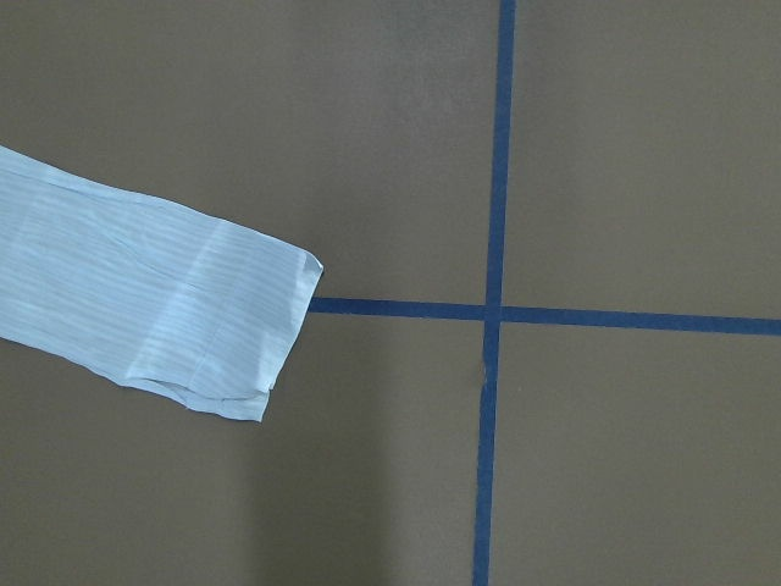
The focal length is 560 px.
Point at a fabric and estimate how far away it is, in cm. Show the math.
Location: (179, 304)
Endpoints: (104, 376), (164, 201)
Size in the image = √((164 − 104)² + (376 − 201)²) = 185 px
True size ≈ 12.0 cm
Distance = focal length × true size ÷ size in the image = 560 × 12.0 ÷ 185 = 36.3 cm
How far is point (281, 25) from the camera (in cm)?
36.9
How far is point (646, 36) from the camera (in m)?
0.355
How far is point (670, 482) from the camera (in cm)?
34.1
